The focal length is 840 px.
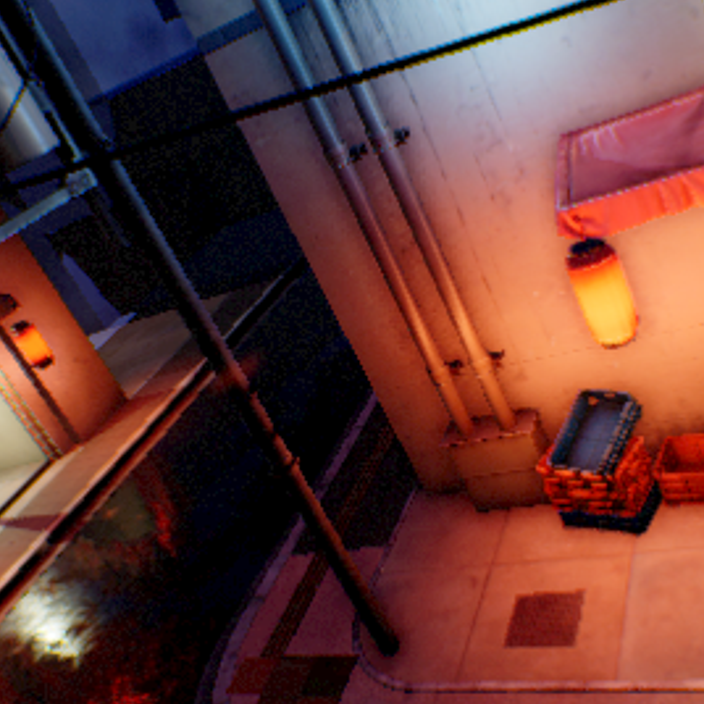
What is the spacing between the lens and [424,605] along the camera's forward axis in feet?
28.6

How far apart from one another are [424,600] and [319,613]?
1310 millimetres

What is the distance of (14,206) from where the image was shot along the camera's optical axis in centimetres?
2461

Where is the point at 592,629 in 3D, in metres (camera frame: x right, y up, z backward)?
(2.17, -2.51, -7.45)

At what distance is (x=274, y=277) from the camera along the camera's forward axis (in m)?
22.4

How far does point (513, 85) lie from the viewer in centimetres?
742

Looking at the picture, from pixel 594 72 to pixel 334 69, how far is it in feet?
7.80

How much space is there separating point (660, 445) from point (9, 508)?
41.6 feet

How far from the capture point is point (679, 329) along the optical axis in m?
8.07

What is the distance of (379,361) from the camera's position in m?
9.58

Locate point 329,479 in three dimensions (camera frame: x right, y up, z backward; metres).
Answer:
(-0.30, -1.83, -11.86)

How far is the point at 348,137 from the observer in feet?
27.1

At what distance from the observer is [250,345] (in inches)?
752

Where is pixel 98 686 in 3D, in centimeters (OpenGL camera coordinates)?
(-313, -418, -1042)

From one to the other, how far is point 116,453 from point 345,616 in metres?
8.60

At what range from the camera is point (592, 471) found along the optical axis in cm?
834
